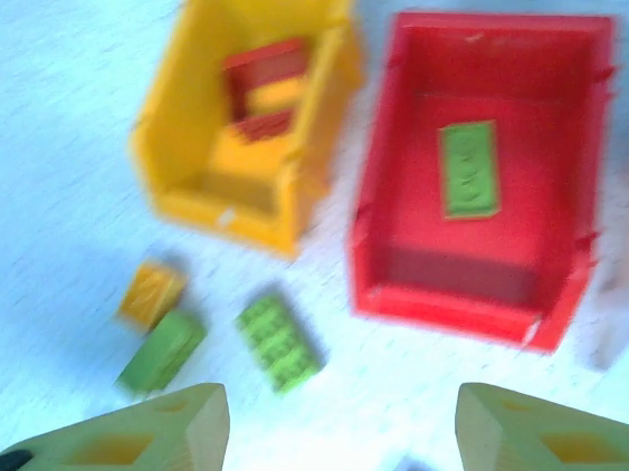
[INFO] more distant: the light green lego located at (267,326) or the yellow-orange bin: yellow-orange bin
